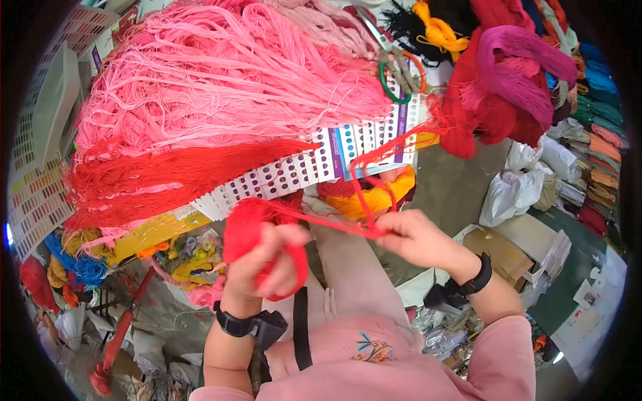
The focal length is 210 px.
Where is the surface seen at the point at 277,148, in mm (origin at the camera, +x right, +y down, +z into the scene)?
(-73, -86, 331)

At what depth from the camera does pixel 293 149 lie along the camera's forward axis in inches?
13.51

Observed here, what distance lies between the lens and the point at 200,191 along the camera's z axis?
33.3cm

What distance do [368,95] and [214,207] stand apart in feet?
1.150

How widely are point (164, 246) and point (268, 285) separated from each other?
2.546 feet

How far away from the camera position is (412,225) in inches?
8.39

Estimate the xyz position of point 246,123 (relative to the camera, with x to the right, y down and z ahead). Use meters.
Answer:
(-0.114, -0.118, 0.285)

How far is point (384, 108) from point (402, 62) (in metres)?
0.112

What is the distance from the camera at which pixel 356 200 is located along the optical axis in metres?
0.755

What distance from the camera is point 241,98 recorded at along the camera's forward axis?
0.256 metres

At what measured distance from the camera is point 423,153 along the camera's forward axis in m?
1.066

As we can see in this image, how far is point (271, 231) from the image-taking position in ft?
0.609

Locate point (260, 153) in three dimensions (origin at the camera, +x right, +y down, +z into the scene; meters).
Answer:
(-0.101, -0.078, 0.326)

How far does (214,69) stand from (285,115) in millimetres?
135

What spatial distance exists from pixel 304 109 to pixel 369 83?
12.5 cm

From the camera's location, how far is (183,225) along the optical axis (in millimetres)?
369

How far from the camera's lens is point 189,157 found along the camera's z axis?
10.70 inches

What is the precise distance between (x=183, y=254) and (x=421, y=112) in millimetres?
1183
